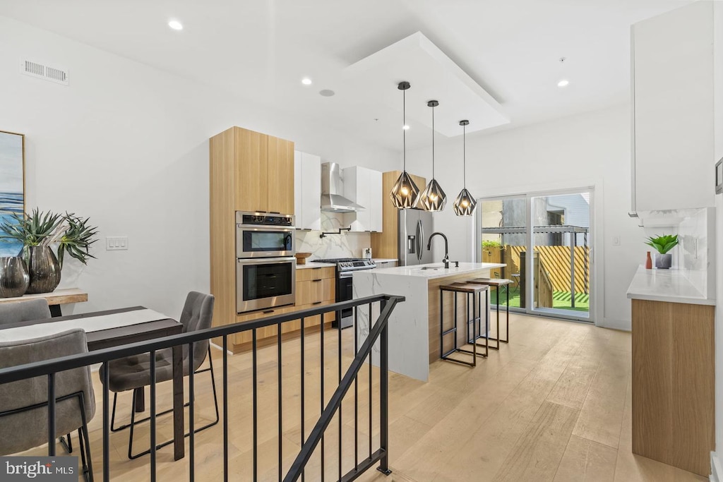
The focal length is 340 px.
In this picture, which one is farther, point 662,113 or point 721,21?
point 662,113

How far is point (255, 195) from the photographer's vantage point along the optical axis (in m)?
3.70

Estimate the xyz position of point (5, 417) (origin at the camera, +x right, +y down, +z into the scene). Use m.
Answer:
(-1.32, 0.65, 1.25)

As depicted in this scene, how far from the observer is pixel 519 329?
14.4 feet

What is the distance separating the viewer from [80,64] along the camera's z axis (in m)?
3.00

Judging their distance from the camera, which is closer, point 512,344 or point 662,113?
point 662,113

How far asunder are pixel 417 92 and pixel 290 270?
241 cm

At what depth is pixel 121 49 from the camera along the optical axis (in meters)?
3.11

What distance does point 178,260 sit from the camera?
11.8 ft

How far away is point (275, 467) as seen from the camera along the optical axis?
5.86 ft

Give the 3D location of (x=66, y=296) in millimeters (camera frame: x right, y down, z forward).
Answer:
(-2227, 421, 2539)

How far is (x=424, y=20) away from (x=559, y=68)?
1.69 meters

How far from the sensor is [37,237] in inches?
102

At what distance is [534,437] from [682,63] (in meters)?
2.30

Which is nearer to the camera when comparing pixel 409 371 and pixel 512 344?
pixel 409 371

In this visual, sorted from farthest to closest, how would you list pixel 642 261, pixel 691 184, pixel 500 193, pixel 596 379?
pixel 500 193 → pixel 642 261 → pixel 596 379 → pixel 691 184

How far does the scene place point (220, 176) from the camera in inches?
145

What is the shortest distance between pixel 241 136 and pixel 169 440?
9.12ft

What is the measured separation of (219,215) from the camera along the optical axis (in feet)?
12.2

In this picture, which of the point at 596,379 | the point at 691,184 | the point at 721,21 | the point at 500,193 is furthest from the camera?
the point at 500,193

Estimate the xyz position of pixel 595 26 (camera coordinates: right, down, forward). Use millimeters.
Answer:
(1933, -1773, 2775)

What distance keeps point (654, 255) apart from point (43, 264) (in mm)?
6080

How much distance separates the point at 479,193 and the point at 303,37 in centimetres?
381
